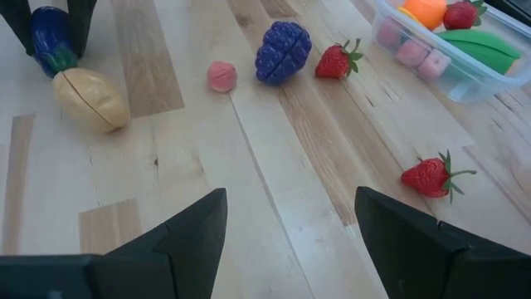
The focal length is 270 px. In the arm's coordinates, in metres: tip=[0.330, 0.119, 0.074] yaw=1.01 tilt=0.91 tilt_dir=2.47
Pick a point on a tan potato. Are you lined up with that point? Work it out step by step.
Tan potato: at (89, 98)
Where the gripper would land if lowered vertically: (262, 246)
Error right in the image: about -0.133 m
Error up in the image: about 0.093 m
Image right, in the arm's axes = (cos(yaw), sin(yaw)) = (cos(1.01), sin(1.01)) = (0.532, 0.847)
Image up, in the arm's axes = (-sin(yaw), cos(yaw)) = (-0.847, 0.532)
Move = error right * image right + error up * image up = -0.133 * (0.532, 0.847) + 0.093 * (-0.847, 0.532) = (-0.150, -0.063) m
Goal = tip + move = (0.330, 0.119) + (-0.150, -0.063) = (0.180, 0.056) m
Length of the move = sqrt((-0.150)^2 + (-0.063)^2) = 0.163 m
Lined up (within 0.02 m)? 0.163 >= 0.02, so no
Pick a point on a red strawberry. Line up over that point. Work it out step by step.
Red strawberry: at (463, 12)
Where the gripper would land if lowered vertically: (262, 246)
Error right in the image: about 0.215 m
Error up in the image: about 0.242 m
Image right, in the arm's axes = (cos(yaw), sin(yaw)) = (cos(1.01), sin(1.01)) = (0.532, 0.847)
Image up, in the arm's axes = (-sin(yaw), cos(yaw)) = (-0.847, 0.532)
Move = error right * image right + error up * image up = 0.215 * (0.532, 0.847) + 0.242 * (-0.847, 0.532) = (-0.091, 0.311) m
Goal = tip + move = (0.330, 0.119) + (-0.091, 0.311) = (0.239, 0.430) m
Length of the move = sqrt((-0.091)^2 + 0.311^2) = 0.324 m
Already lined up (within 0.02 m)? 0.324 >= 0.02, so no
